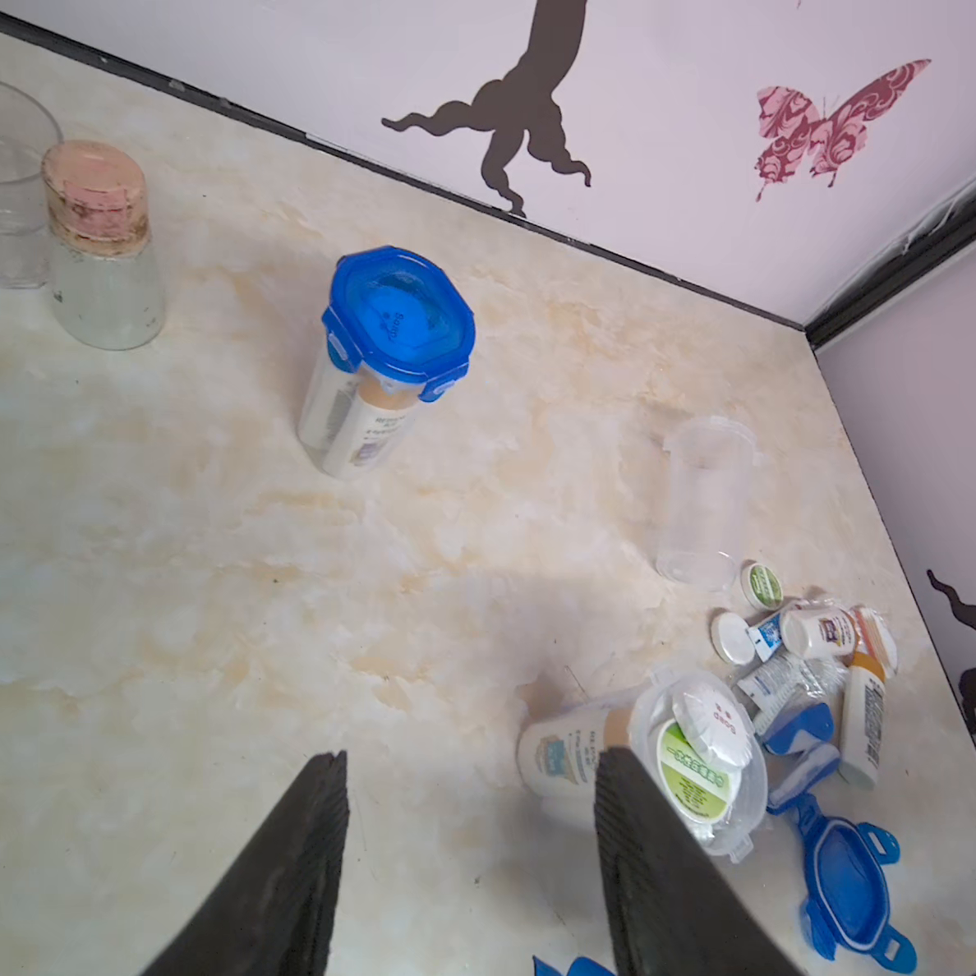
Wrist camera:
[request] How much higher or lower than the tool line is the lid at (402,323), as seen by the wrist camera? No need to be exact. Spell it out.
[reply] Up two centimetres.
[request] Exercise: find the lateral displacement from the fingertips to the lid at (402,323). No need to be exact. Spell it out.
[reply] Left three centimetres.
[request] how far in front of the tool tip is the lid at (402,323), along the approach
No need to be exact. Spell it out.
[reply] Twenty-five centimetres.
